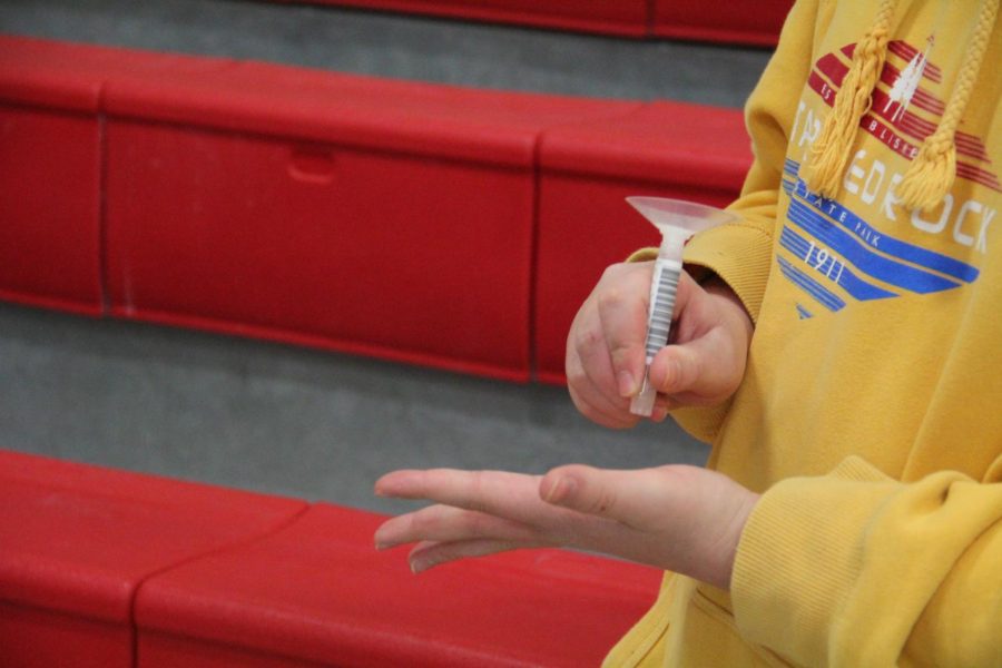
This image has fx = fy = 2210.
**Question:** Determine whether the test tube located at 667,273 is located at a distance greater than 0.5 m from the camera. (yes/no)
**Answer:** yes

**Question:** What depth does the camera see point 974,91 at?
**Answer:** 95.4 cm

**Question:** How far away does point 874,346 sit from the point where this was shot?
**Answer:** 97.9 cm

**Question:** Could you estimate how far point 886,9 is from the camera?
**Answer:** 99.8 cm

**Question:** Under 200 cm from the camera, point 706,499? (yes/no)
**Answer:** yes

